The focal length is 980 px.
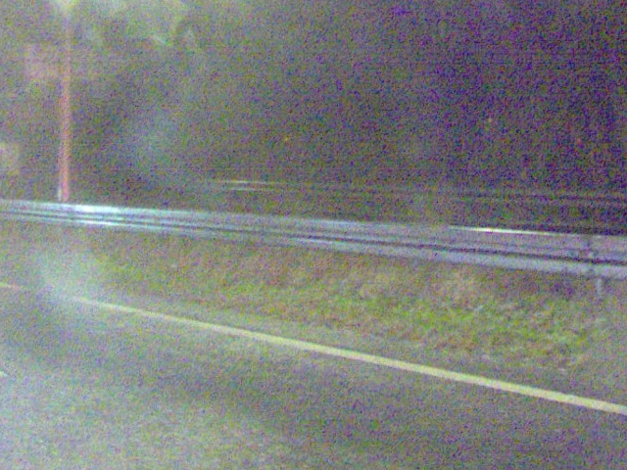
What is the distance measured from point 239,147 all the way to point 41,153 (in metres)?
14.7

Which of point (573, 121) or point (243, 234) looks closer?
point (243, 234)

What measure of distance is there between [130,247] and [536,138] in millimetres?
17979

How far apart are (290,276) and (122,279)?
7.45ft

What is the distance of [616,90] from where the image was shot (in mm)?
23366

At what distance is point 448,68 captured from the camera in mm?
61066

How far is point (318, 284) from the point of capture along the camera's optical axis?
9125 mm

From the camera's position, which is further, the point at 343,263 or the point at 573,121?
the point at 573,121

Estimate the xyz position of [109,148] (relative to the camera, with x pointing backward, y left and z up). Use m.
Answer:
(-51.19, 9.94, 4.31)

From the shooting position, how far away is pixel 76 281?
1084 cm

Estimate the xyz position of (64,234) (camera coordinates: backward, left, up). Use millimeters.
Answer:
(-13839, 3232, 52)

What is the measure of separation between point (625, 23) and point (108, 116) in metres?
34.0

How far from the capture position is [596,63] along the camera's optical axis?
73.4 feet

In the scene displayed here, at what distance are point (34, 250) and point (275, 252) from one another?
14.3 feet

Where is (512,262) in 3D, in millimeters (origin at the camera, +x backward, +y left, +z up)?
(-7557, -1561, -223)

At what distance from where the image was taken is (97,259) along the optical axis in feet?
40.4

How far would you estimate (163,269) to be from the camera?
11.1 metres

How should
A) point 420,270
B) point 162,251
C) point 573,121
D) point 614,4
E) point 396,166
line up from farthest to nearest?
1. point 396,166
2. point 573,121
3. point 614,4
4. point 162,251
5. point 420,270

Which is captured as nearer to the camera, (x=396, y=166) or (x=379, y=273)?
(x=379, y=273)

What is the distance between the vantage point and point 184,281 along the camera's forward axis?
1048 cm

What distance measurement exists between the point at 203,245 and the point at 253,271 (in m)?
1.99

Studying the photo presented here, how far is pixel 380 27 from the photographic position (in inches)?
2221

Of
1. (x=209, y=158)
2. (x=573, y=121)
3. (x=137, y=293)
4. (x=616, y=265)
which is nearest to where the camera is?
(x=616, y=265)
